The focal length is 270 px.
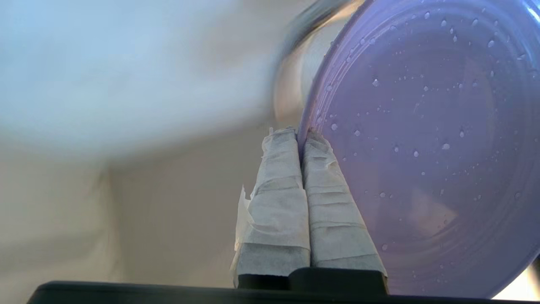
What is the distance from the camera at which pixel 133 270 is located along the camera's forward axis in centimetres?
61.2
